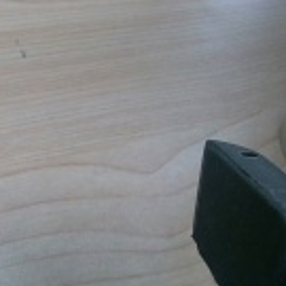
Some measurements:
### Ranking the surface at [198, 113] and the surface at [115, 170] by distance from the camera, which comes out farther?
The surface at [198, 113].

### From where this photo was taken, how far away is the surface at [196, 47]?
0.216 metres.

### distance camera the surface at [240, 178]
0.092 metres.

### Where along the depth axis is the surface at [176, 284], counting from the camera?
0.144 metres.

